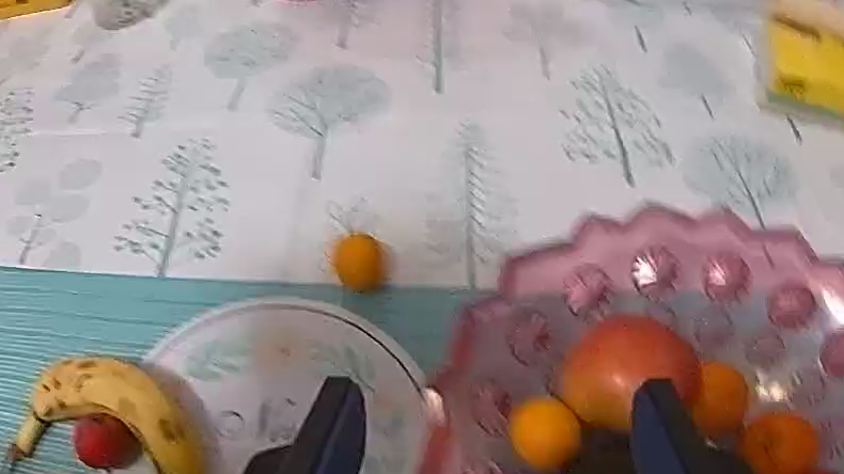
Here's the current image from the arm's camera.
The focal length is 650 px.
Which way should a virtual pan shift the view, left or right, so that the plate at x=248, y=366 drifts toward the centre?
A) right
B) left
B) left
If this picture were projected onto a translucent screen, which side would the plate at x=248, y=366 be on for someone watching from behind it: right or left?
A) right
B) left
A) right
